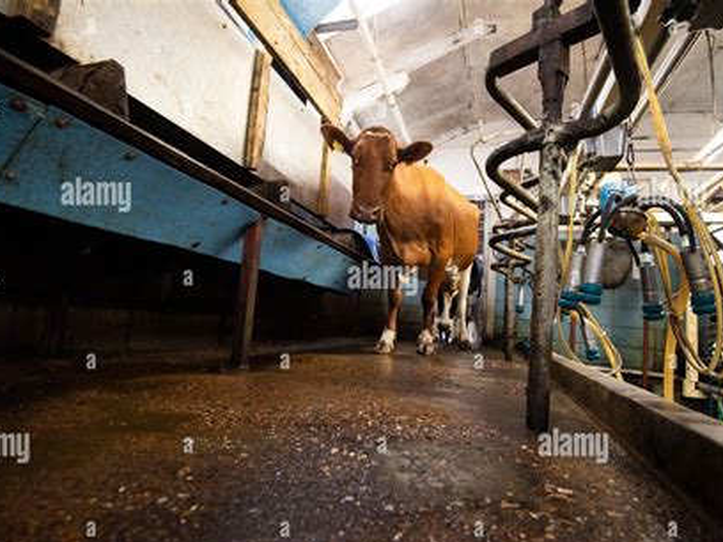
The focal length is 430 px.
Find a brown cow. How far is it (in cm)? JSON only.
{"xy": [412, 222], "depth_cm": 294.0}
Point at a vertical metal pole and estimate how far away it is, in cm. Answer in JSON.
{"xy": [247, 294], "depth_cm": 191.9}
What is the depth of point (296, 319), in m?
3.83
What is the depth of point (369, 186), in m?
2.58
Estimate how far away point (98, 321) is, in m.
2.26
